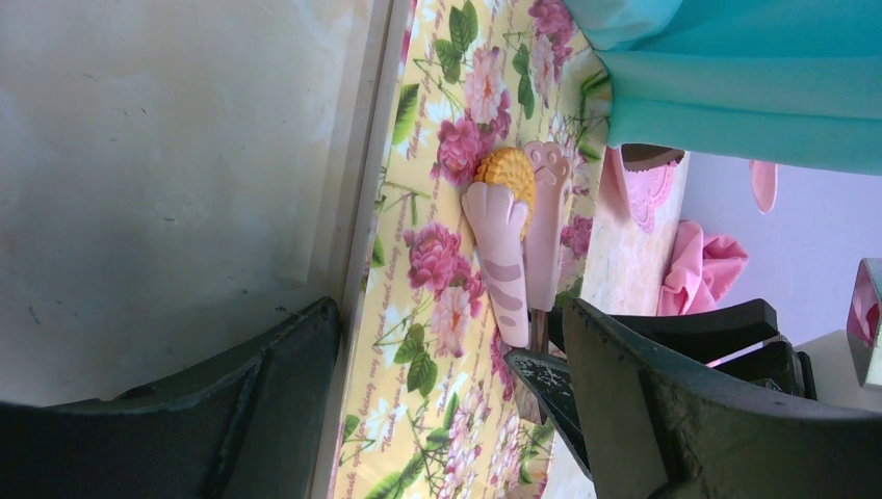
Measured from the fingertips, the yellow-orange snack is 8.9 centimeters away.
